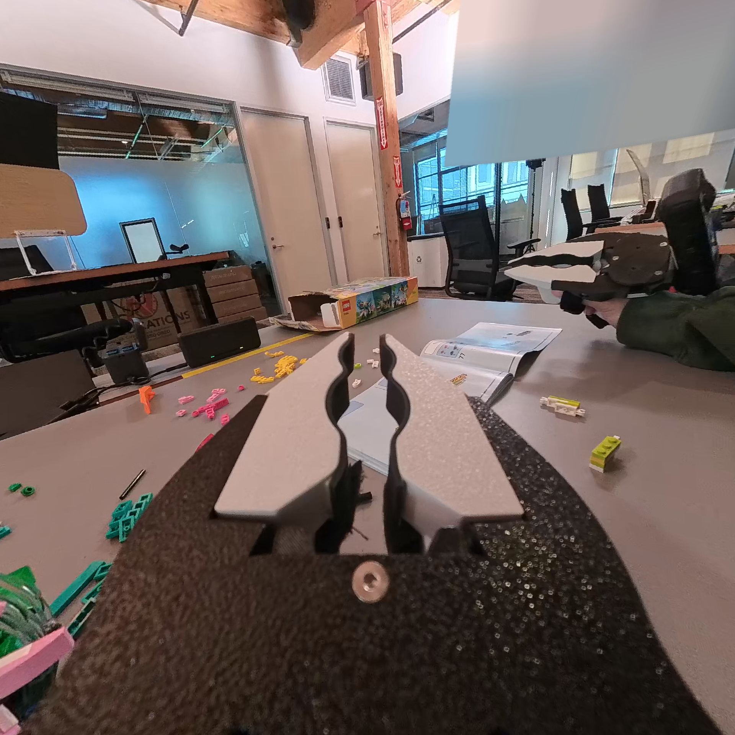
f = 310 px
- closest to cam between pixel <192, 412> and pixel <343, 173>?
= pixel <192, 412>
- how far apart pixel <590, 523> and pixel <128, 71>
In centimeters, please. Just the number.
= 447
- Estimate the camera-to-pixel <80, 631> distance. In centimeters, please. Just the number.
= 15
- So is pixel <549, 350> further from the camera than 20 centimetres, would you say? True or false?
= true
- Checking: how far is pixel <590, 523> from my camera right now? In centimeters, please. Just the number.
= 6
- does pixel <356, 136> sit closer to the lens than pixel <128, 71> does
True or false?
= false
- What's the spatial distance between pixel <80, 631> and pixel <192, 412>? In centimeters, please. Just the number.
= 23
